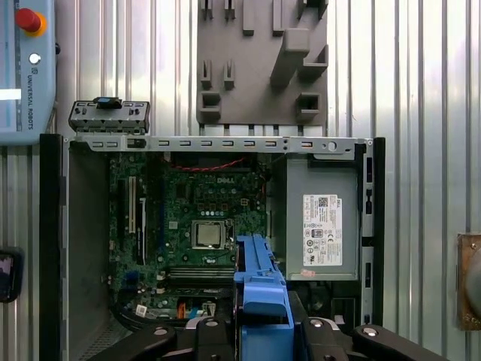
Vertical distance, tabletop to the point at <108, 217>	2 centimeters
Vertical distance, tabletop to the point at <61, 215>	17 centimeters
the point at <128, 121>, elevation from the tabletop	13 centimeters
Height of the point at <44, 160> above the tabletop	17 centimeters
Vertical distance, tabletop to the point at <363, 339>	38 centimeters
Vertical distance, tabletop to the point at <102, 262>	4 centimeters
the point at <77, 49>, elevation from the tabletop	0 centimeters
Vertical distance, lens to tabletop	48 centimeters
